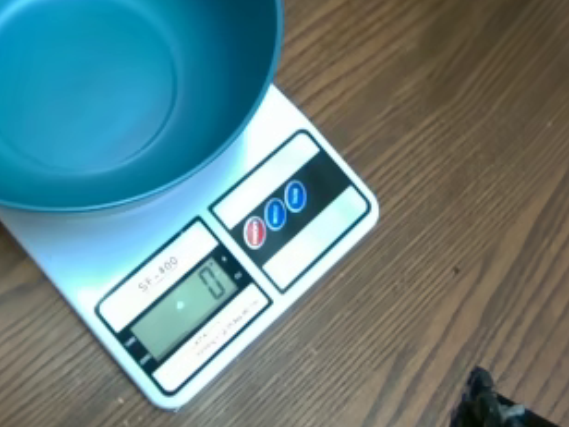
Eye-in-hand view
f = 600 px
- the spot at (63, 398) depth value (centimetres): 27.2
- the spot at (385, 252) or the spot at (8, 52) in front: spot at (8, 52)
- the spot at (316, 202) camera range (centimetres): 31.2
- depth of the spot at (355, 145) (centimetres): 34.6
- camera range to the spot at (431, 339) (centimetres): 32.5
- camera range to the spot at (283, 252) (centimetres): 30.1
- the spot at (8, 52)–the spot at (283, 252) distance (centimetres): 16.6
